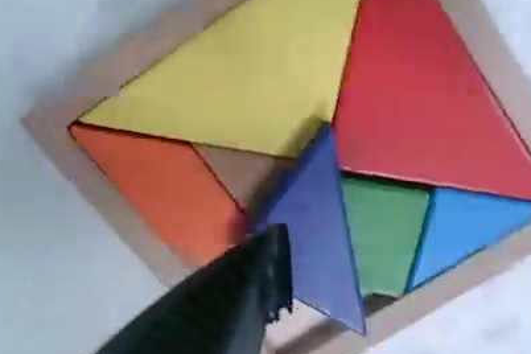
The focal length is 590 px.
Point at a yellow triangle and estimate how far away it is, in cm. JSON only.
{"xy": [256, 60], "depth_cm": 15.5}
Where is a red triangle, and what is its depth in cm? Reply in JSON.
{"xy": [422, 94], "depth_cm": 15.8}
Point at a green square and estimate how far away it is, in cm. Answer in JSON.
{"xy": [386, 233], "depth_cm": 17.0}
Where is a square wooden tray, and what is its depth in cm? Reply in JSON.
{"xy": [488, 60], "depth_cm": 15.6}
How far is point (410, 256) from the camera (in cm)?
17.2
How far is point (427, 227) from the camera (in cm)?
17.0
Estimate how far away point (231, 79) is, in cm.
15.7
